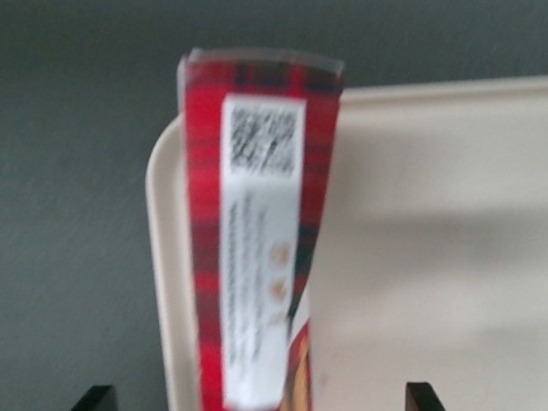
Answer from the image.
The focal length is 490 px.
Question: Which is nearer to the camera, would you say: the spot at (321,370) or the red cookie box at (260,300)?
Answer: The red cookie box at (260,300).

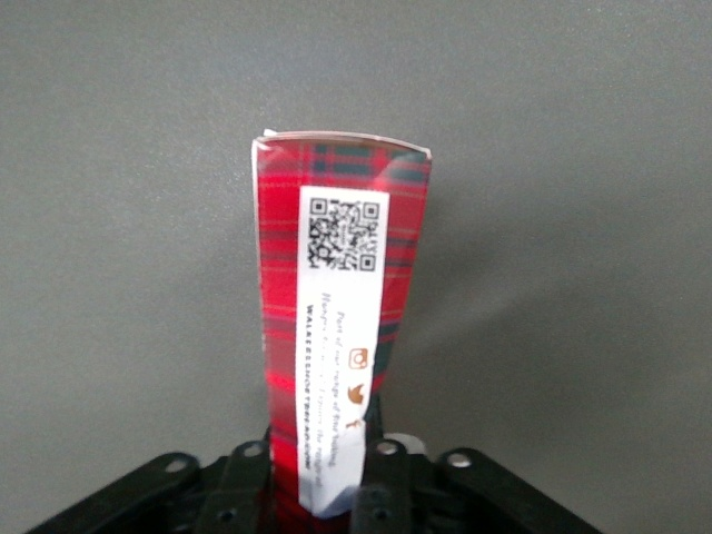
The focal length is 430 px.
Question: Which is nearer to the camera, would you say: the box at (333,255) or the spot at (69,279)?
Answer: The box at (333,255).

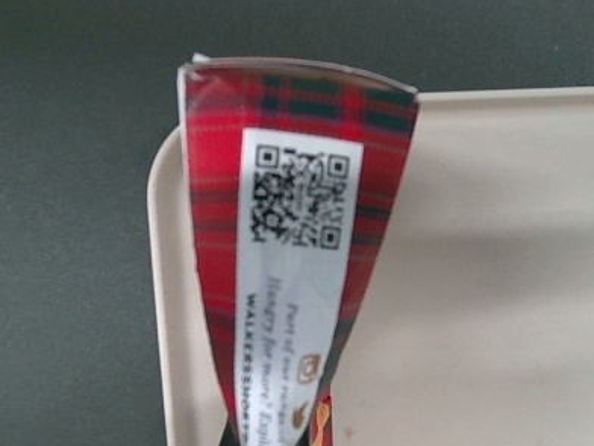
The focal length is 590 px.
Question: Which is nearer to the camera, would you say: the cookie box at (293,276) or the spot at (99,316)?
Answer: The cookie box at (293,276).

